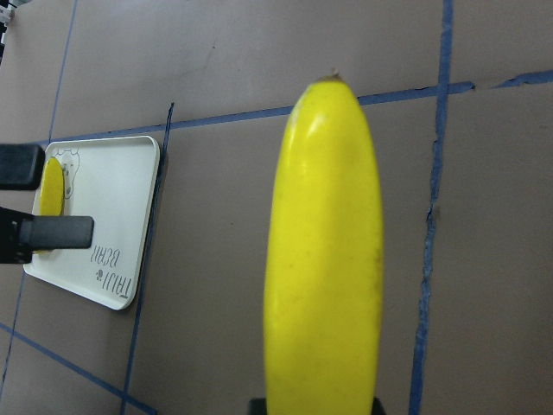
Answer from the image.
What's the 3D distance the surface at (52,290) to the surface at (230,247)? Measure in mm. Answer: 442 mm
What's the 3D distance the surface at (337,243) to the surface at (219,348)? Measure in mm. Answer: 396 mm
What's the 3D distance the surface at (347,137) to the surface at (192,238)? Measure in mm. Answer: 431 mm
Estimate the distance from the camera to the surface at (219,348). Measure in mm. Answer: 478 mm
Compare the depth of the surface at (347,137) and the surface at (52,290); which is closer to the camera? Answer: the surface at (347,137)
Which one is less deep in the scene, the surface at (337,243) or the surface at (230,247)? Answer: the surface at (337,243)
